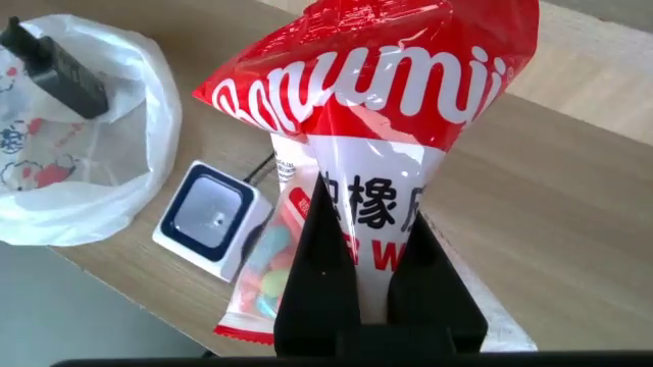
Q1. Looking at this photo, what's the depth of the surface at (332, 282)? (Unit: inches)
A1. 2.8 inches

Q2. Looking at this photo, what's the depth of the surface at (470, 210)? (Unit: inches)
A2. 16.6 inches

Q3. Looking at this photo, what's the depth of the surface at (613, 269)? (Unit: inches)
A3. 15.3 inches

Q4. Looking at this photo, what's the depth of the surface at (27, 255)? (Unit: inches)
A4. 45.0 inches

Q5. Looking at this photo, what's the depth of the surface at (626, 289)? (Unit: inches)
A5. 15.0 inches

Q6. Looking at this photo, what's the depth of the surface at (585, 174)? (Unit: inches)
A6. 16.8 inches

